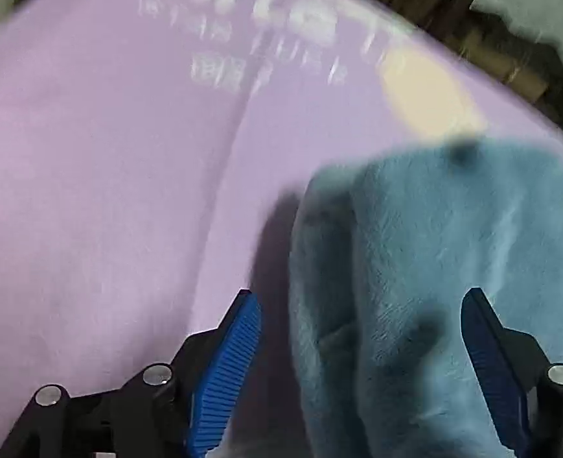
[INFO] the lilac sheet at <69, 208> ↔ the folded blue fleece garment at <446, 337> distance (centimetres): 17.0
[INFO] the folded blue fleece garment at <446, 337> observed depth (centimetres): 12.0
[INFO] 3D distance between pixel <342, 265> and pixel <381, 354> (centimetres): 4.5
